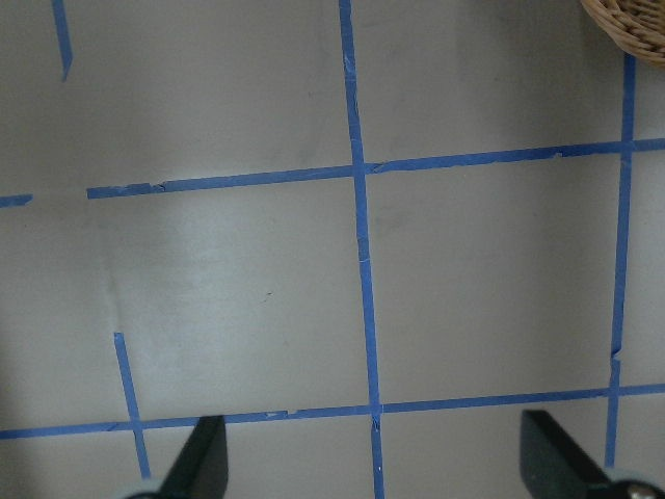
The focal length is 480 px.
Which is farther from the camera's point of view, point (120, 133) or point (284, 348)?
point (284, 348)

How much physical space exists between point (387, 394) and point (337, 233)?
6.72 inches

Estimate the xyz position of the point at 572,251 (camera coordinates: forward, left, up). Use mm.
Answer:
(445, -219, -1)

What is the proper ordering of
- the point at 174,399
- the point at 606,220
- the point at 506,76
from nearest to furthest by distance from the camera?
1. the point at 506,76
2. the point at 606,220
3. the point at 174,399

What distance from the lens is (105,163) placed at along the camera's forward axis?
0.435 metres

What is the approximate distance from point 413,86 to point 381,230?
0.419 feet

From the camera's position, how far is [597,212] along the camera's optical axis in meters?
0.437

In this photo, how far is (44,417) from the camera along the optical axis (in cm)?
49.5

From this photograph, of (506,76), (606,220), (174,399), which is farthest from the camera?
(174,399)

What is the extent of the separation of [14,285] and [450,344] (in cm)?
42.4

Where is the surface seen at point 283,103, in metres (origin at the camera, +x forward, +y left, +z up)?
(0.420, 0.045, 0.127)

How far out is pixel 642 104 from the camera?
415 mm

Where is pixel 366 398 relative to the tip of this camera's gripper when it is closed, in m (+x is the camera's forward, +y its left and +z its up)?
(0.323, -0.020, -0.091)

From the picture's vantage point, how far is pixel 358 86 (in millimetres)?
416

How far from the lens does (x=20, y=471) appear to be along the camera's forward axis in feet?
1.675

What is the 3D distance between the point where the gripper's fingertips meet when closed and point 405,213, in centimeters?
29.9

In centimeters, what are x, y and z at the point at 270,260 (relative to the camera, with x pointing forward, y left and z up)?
(45.2, 6.0, -1.0)

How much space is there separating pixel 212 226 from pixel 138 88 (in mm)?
134

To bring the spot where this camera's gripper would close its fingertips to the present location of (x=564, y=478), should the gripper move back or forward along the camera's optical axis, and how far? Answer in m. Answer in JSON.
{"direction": "back", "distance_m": 0.044}

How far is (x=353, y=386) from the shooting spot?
0.480 meters

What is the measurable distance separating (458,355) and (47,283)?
402mm

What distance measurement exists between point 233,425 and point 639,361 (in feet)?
1.336

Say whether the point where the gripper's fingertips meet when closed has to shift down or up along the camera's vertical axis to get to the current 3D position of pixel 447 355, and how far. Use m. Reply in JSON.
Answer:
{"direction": "down", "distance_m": 0.045}

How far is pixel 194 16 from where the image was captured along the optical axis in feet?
1.331

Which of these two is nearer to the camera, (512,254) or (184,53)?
(184,53)

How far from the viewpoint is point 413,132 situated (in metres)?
0.424
